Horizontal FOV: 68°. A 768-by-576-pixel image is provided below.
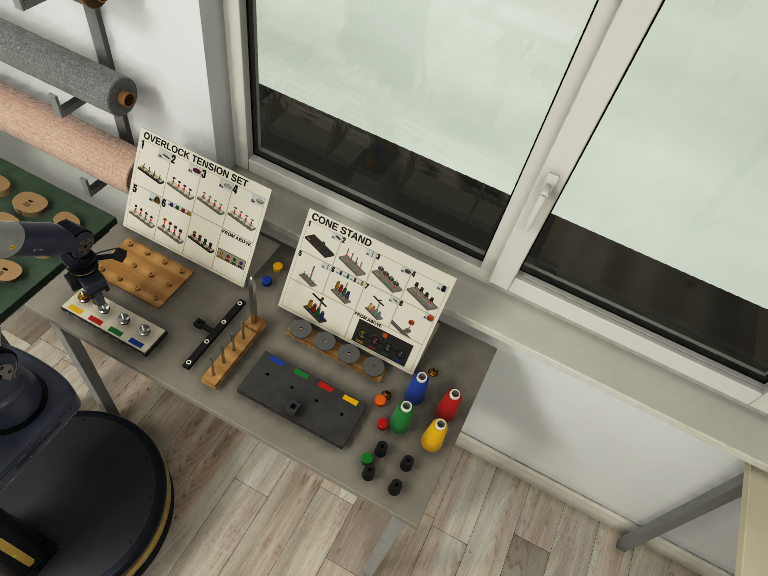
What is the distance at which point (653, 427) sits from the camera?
166.5 cm

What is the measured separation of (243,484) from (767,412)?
165.6 centimetres

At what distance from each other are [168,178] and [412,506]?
1.08 m

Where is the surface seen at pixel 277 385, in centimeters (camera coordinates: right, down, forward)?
(-26.7, 24.4, 143.7)

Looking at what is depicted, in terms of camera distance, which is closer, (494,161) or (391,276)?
(391,276)

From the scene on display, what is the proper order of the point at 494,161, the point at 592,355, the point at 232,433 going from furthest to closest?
the point at 494,161
the point at 232,433
the point at 592,355

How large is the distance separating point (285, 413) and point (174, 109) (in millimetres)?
935

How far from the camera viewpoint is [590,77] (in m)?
1.12

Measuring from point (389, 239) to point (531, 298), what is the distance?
1.494ft

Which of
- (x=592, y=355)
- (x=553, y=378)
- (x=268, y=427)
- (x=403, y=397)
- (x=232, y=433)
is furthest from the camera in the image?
(x=232, y=433)

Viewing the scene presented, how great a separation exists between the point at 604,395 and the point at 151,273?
1333 mm

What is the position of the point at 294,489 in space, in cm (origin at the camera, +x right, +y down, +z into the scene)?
(-32.4, 73.0, 207.6)

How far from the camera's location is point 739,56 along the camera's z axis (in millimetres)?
2475

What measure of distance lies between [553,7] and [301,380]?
2211mm

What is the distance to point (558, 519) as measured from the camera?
7.049ft

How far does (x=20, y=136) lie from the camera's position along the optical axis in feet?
5.90

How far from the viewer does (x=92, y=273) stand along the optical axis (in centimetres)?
133.1

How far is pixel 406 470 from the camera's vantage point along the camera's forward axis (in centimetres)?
136.9

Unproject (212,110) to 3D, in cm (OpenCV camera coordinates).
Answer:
(-47.7, -49.3, 159.4)

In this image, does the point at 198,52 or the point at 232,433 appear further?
the point at 232,433

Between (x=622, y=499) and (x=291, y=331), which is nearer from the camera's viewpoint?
(x=291, y=331)

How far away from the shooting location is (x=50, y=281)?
1691 millimetres

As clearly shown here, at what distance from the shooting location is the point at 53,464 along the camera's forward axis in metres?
1.77
